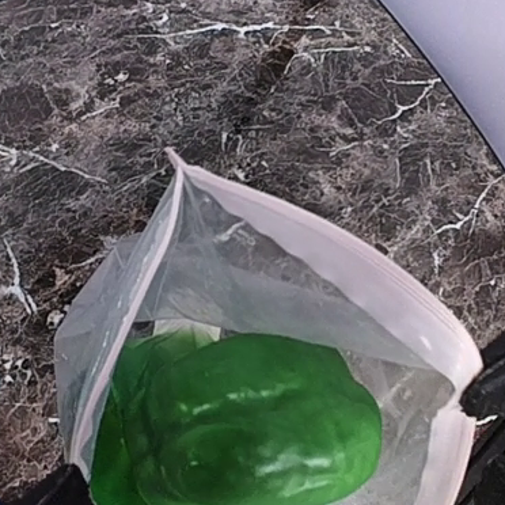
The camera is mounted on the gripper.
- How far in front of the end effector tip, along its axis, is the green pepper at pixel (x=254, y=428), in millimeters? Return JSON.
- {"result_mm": 41}
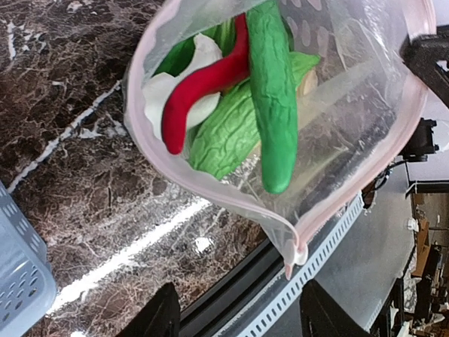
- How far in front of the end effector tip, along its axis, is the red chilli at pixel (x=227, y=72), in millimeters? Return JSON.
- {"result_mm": 82}
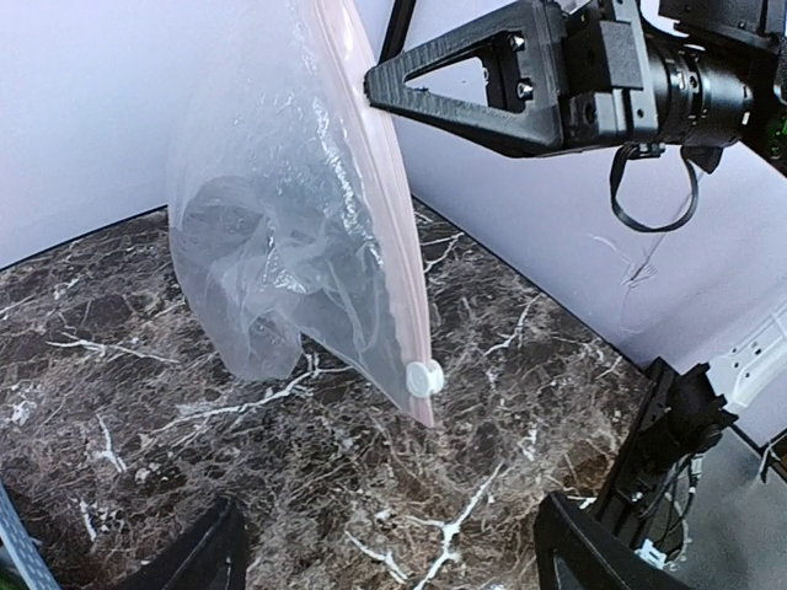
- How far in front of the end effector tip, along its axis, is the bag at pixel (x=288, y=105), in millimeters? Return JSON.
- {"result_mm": 128}
